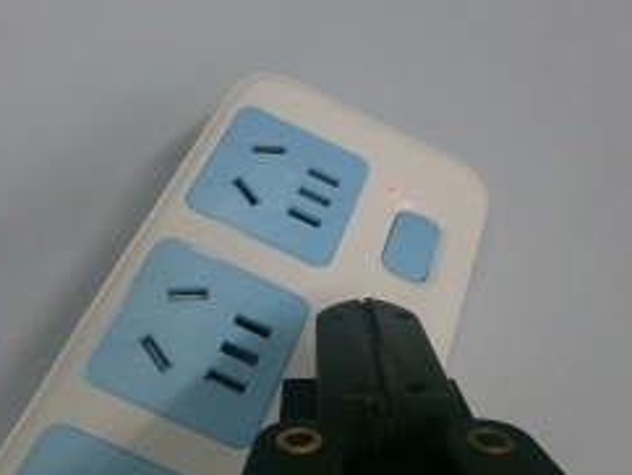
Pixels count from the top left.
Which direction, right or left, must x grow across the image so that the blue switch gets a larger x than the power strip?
right

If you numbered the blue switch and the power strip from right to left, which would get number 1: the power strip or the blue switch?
the blue switch

